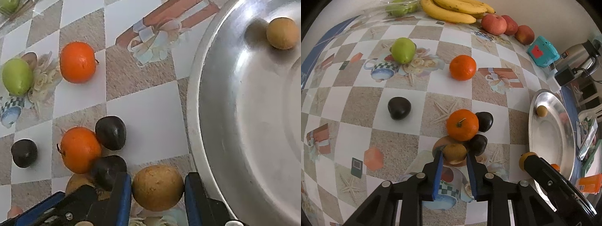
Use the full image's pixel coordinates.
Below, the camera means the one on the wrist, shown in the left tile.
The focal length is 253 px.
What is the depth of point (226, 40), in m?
0.17
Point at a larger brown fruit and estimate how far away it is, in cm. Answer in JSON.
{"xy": [157, 187], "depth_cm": 11.8}
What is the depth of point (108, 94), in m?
0.23
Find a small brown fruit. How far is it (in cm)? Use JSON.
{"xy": [281, 32], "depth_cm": 15.9}
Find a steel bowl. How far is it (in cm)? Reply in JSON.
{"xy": [238, 5], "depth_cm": 16.7}
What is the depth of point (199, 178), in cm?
11.2
